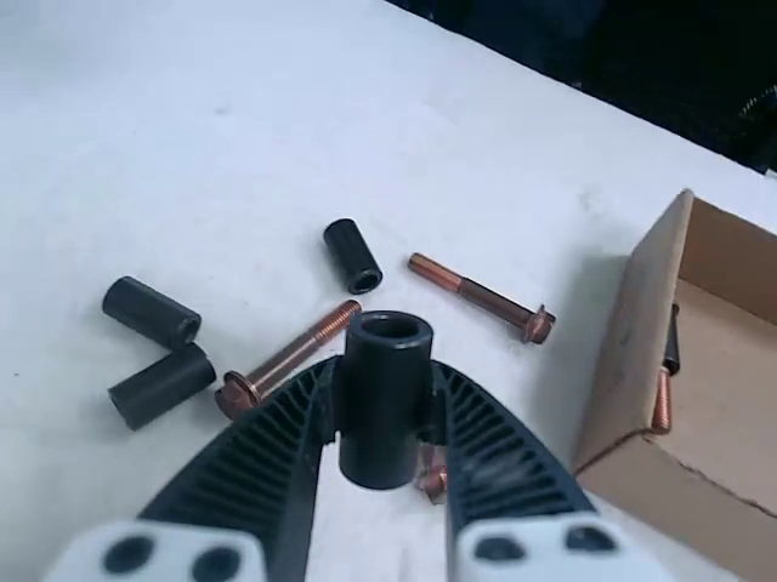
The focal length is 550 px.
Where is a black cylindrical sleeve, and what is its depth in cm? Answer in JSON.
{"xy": [385, 424], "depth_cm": 12.3}
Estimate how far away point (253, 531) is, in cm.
8.0
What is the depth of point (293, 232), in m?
0.272
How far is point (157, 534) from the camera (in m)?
0.076
